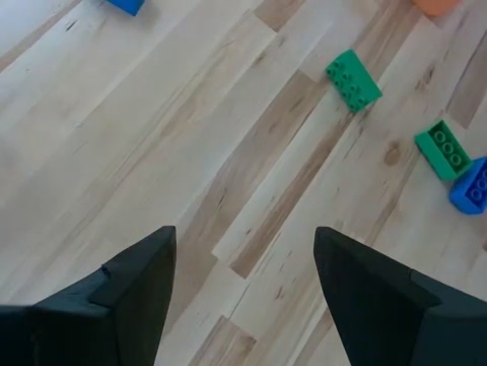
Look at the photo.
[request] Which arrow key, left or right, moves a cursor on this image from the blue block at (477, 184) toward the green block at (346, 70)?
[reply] left
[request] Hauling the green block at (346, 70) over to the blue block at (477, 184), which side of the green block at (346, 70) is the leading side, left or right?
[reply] right
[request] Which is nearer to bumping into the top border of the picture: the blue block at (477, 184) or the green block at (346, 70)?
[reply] the green block
